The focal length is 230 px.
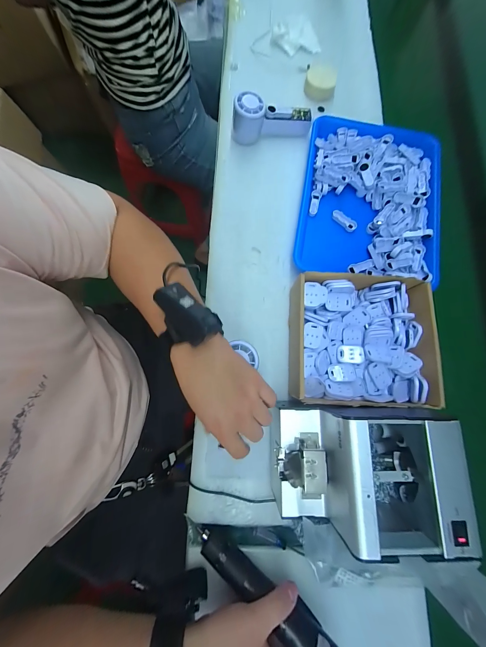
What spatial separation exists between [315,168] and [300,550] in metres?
0.63

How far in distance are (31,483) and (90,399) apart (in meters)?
0.09

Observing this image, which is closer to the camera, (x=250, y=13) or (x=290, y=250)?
(x=290, y=250)

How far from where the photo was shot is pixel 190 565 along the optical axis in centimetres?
31.9

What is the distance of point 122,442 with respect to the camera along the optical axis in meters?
0.33

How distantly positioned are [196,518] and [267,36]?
37.51 inches

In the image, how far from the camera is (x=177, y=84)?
23.26 inches

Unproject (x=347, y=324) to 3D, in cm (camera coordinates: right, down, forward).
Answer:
(17.3, 0.1, 38.2)

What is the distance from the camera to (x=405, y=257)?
16.04 inches

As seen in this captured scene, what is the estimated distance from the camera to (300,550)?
33.6cm

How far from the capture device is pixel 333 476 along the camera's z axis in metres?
0.28

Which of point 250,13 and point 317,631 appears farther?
point 250,13

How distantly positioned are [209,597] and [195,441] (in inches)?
7.62

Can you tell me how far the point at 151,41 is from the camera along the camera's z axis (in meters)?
0.49

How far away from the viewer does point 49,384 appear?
228 millimetres

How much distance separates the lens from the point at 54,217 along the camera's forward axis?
0.710 feet

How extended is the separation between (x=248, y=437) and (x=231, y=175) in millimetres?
465

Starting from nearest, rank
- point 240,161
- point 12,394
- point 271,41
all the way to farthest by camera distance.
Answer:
point 12,394 < point 240,161 < point 271,41

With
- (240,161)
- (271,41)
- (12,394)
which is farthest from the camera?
(271,41)

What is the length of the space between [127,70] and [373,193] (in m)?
0.60

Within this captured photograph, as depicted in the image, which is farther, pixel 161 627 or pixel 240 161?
pixel 240 161

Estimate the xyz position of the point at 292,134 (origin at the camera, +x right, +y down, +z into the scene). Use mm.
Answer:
(99, -383, 468)

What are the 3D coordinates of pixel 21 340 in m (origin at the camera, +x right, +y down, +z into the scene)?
(-0.186, 0.014, 0.195)
